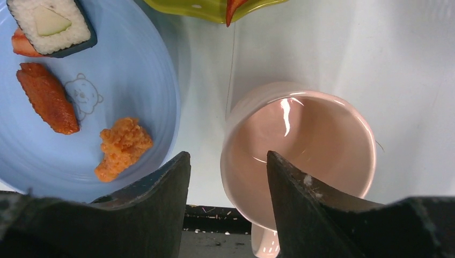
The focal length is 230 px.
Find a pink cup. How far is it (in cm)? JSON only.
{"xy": [300, 140], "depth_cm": 21.0}
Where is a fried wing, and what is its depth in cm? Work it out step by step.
Location: (49, 100)
Endpoints: (32, 107), (64, 88)
Apparent size = √((64 − 32)² + (107 − 88)²) = 37 px
Real size ≈ 3.1 cm
Distance from the camera = focal length × real size ÷ apparent size = 230 × 3.1 ÷ 37 = 19.3 cm
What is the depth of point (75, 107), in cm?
20.9
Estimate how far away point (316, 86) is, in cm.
20.2
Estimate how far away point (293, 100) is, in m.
0.20
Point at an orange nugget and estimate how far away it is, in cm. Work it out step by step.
Location: (123, 147)
Endpoints: (103, 129), (130, 165)
Apparent size = √((130 − 103)² + (165 − 129)²) = 45 px
Real size ≈ 3.8 cm
Distance from the camera = focal length × real size ÷ apparent size = 230 × 3.8 ÷ 45 = 19.4 cm
